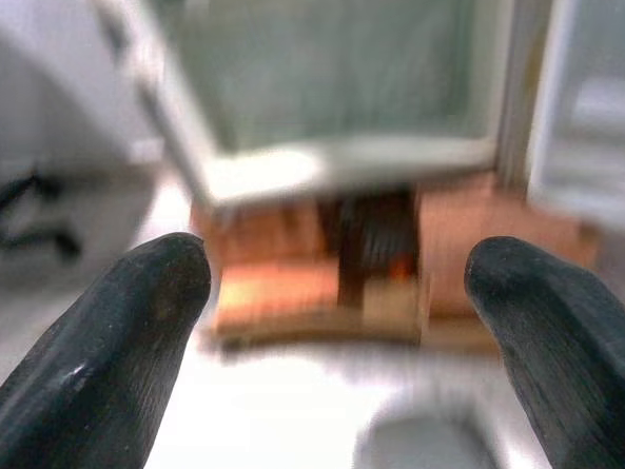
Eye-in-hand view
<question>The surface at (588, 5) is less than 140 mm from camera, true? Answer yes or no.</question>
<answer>No.</answer>
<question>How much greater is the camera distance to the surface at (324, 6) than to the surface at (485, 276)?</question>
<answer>408 mm.</answer>
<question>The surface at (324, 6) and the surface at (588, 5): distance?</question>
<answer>288 mm.</answer>
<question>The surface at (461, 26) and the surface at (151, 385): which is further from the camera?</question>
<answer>The surface at (461, 26).</answer>
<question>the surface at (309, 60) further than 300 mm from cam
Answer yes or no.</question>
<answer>Yes.</answer>
